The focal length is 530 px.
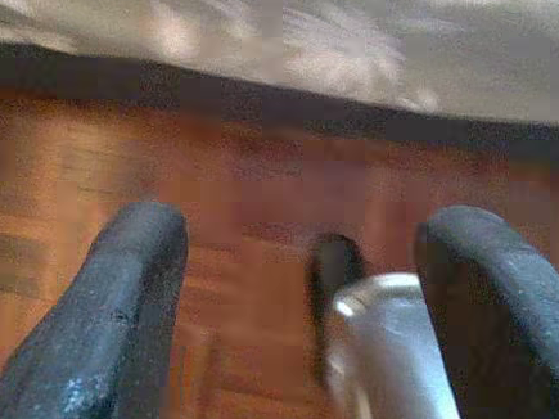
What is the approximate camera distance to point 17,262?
665 mm

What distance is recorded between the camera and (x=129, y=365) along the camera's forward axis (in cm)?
6.2

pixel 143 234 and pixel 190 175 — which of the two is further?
pixel 190 175

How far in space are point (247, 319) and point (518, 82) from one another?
1.449 feet

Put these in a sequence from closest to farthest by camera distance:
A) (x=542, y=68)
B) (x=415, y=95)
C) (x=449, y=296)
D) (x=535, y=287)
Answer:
1. (x=535, y=287)
2. (x=449, y=296)
3. (x=542, y=68)
4. (x=415, y=95)

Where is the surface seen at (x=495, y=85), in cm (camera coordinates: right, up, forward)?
(14.9, 8.6, 35.7)

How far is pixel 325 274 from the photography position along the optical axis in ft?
2.108

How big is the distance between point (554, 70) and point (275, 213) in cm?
39.5

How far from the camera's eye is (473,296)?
8.1 cm

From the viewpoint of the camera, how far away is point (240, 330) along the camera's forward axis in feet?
2.193

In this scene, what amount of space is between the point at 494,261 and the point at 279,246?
59.4cm

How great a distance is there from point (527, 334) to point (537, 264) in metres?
0.014

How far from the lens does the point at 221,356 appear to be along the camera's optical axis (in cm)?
67.3

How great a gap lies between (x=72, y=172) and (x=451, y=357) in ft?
2.106

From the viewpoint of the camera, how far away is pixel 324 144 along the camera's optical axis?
670mm

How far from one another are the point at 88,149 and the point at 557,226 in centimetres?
64.1

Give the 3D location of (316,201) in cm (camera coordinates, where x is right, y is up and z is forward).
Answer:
(4.8, 1.0, 67.1)

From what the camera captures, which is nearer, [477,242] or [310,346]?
[477,242]

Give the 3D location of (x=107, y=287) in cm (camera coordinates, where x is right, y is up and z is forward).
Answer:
(-2.3, -1.0, 6.8)

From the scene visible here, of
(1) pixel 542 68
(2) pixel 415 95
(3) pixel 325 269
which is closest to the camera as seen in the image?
(1) pixel 542 68

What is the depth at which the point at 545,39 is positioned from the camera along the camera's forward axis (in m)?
0.301

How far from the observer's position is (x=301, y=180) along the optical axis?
26.35 inches

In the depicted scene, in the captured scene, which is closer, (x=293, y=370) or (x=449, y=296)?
(x=449, y=296)
